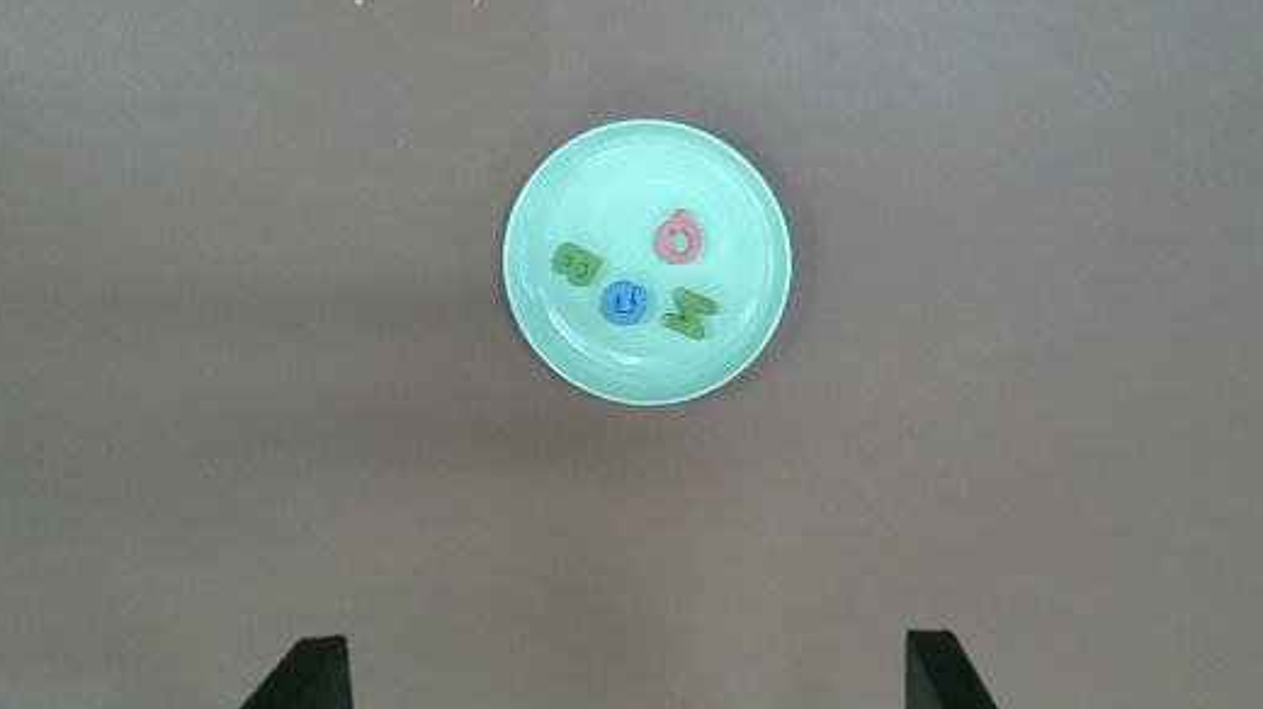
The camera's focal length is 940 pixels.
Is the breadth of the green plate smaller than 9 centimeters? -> No.
